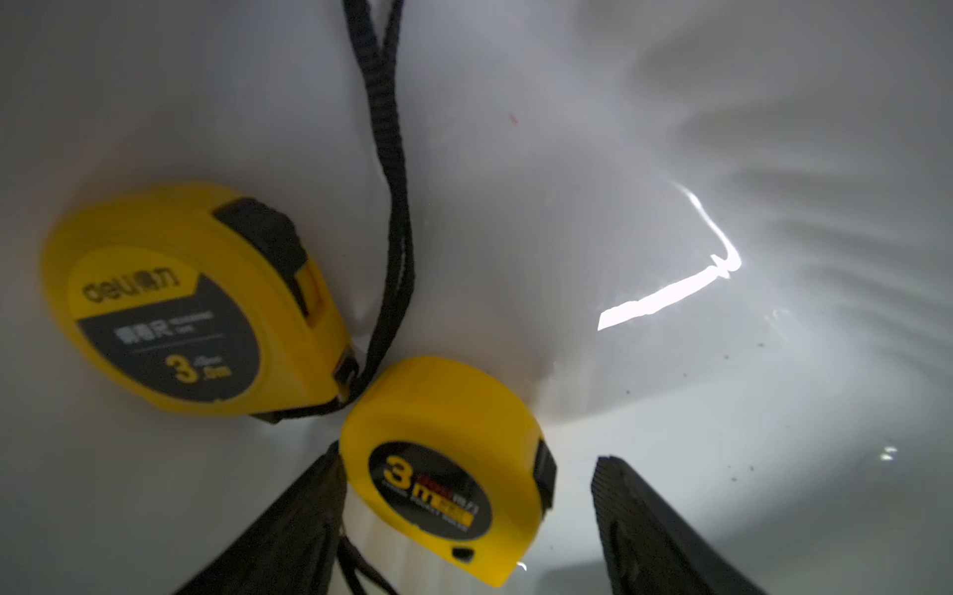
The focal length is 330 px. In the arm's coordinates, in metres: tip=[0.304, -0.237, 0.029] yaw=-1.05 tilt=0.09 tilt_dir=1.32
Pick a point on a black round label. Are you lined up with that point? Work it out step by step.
Black round label: at (425, 486)
Going straight down, the gripper lands at: (472, 477)
Gap right in the picture ≈ -0.011 m
Gap up in the picture ≈ 0.006 m, ignoring height (the point only appears below the landing spot because of the viewpoint)
Picture right, in the arm's axes = (cos(yaw), sin(yaw)) = (cos(-1.05), sin(-1.05)) = (0.498, -0.867)
Picture up, in the arm's axes = (-sin(yaw), cos(yaw)) = (0.867, 0.498)
Move = gap right × picture right + gap up × picture up = -0.011 × (0.498, -0.867) + 0.006 × (0.867, 0.498) = (0.000, 0.013) m
Target = tip + move = (0.304, -0.237) + (0.000, 0.013) = (0.304, -0.224) m
Length of the move = √(0.000² + 0.013²) = 0.013 m
Lined up (within 0.02 m)? 0.013 < 0.02, so yes
